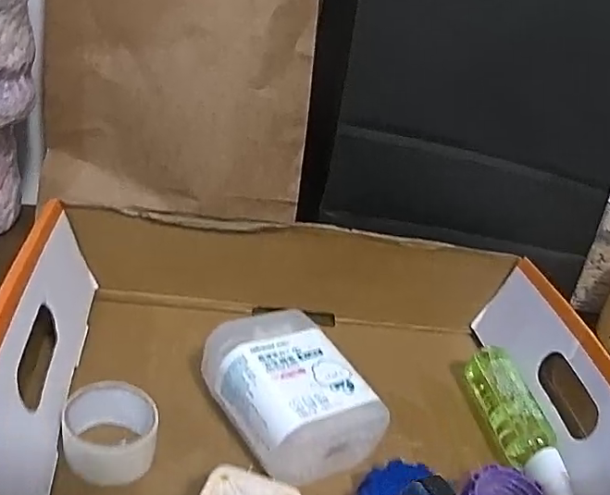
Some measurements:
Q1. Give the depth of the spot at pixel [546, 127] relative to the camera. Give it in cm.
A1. 40.5

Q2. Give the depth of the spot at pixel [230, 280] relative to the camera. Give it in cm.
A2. 36.5

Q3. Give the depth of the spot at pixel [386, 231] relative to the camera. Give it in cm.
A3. 41.9

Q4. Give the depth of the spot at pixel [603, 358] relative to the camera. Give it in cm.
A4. 29.9

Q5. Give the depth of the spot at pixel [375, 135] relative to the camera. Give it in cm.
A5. 38.8

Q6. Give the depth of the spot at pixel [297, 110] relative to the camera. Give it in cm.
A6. 41.1

